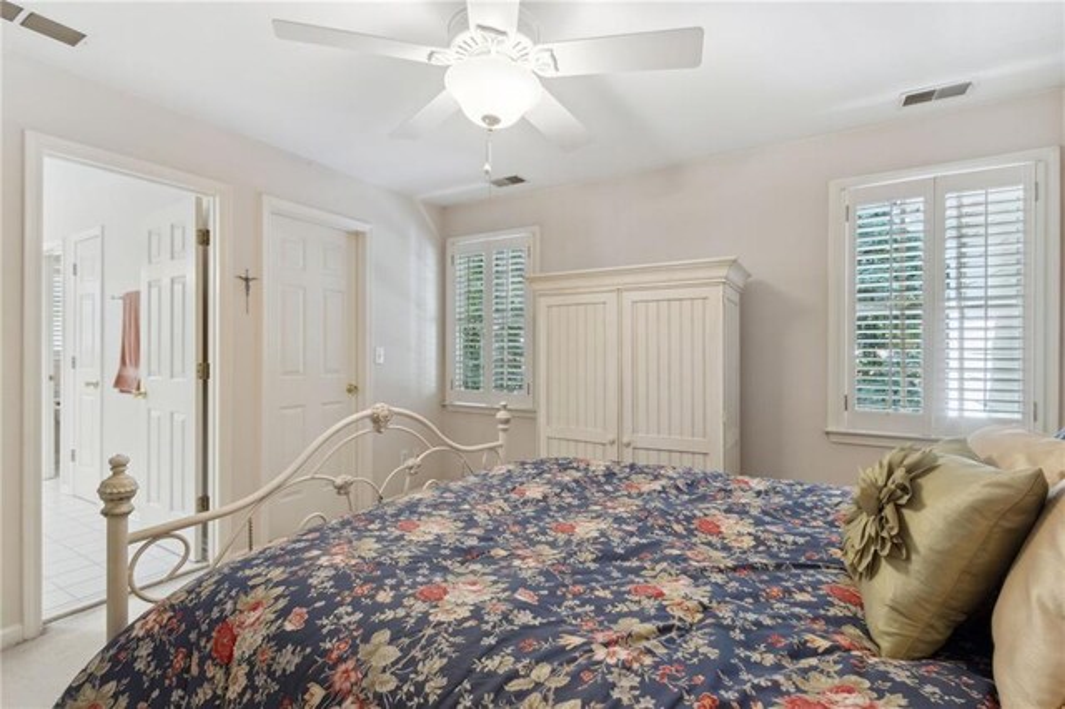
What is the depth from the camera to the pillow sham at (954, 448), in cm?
127.7
